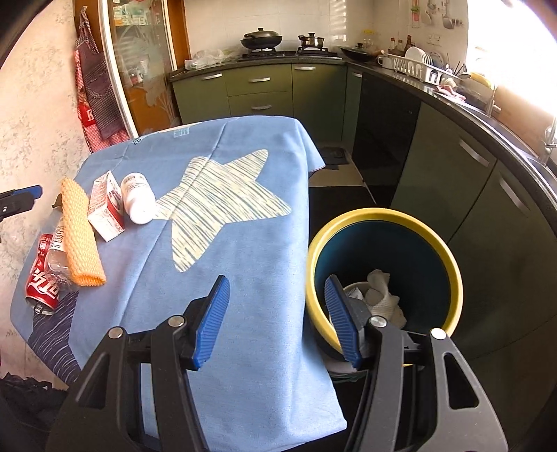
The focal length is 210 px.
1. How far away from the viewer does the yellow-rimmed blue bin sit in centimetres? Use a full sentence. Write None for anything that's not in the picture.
The picture puts the yellow-rimmed blue bin at a depth of 24.1 cm.
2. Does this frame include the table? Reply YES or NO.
YES
